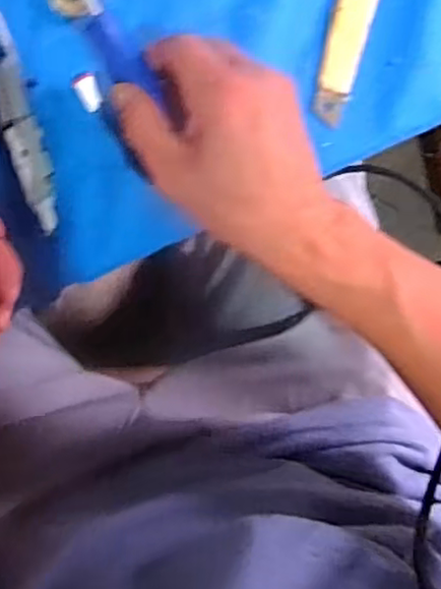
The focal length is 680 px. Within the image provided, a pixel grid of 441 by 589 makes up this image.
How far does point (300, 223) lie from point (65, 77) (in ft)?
0.53

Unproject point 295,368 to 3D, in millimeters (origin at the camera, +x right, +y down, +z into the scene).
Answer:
(54, 55, 505)

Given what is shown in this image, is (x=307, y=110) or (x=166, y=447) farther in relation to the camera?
(x=166, y=447)

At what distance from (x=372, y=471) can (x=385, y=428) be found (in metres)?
0.03

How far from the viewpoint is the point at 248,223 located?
336mm

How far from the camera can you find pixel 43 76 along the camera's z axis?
382 millimetres

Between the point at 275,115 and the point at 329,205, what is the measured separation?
0.185ft

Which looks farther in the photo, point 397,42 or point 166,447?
point 166,447

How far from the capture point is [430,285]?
0.35 m

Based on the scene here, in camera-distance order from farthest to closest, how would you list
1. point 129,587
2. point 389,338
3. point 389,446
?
point 389,446 → point 129,587 → point 389,338

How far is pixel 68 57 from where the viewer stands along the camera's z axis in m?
0.39

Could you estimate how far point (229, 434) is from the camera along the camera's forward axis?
487mm

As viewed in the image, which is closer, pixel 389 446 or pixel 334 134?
pixel 334 134

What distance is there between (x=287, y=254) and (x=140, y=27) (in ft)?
0.55

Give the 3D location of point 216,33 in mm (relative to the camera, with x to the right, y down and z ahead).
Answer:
(-3, -152, 400)

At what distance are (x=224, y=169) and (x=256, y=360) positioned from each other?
215mm

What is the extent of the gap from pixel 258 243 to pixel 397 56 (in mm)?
161

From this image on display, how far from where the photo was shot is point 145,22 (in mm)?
398

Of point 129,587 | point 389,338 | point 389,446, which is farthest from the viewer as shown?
point 389,446

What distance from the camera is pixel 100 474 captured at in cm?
49.0

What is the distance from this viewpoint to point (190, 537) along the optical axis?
408 millimetres

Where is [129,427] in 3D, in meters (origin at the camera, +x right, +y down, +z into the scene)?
(-0.069, 0.100, 0.505)

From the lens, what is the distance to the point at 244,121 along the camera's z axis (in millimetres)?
325
